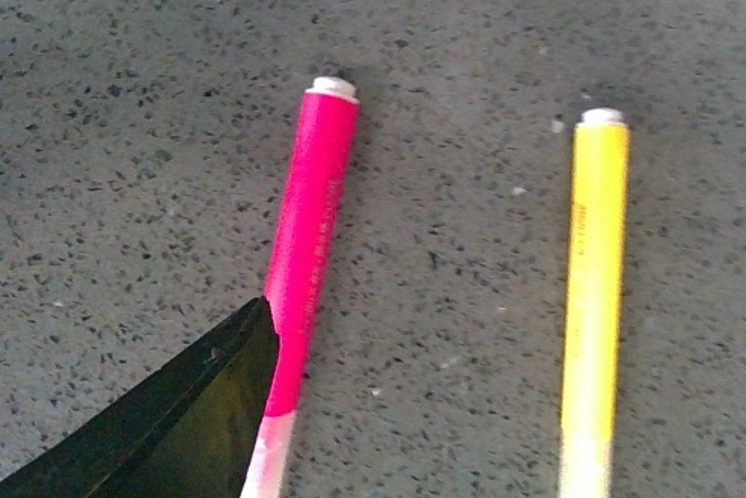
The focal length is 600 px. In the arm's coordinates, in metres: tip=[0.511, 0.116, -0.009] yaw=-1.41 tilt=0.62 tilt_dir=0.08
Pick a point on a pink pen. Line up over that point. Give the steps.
Pink pen: pixel (306, 252)
Spot straight below the gripper: (472, 283)
Gap right in the image ≈ -0.048 m
Gap up in the image ≈ 0.009 m
Image right, in the arm's axes = (cos(yaw), sin(yaw)) = (cos(-1.41), sin(-1.41)) = (0.160, -0.987)
Image up, in the arm's axes = (-sin(yaw), cos(yaw)) = (0.987, 0.160)
Move = gap right × image right + gap up × image up = -0.048 × (0.160, -0.987) + 0.009 × (0.987, 0.160) = (0.001, 0.049) m
New position = tip + move = (0.511, 0.116) + (0.001, 0.049) = (0.512, 0.165) m
Length of the move = √(0.001² + 0.049²) = 0.049 m
Lined up to begin with (within 0.02 m)? 0.049 ≥ 0.02, so no
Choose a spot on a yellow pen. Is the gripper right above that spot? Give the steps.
Yellow pen: pixel (593, 284)
Spot straight below the gripper: (472, 283)
Gap right in the image ≈ 0.035 m
Gap up in the image ≈ 0.001 m
Image right, in the arm's axes = (cos(yaw), sin(yaw)) = (cos(-1.41), sin(-1.41)) = (0.160, -0.987)
Image up, in the arm's axes = (-sin(yaw), cos(yaw)) = (0.987, 0.160)
Move = gap right × image right + gap up × image up = 0.035 × (0.160, -0.987) + 0.001 × (0.987, 0.160) = (0.007, -0.034) m
New position = tip + move = (0.511, 0.116) + (0.007, -0.034) = (0.518, 0.082) m
Length of the move = √(0.007² + (-0.034)²) = 0.035 m
Lined up (within 0.02 m)? 0.035 ≥ 0.02, so no
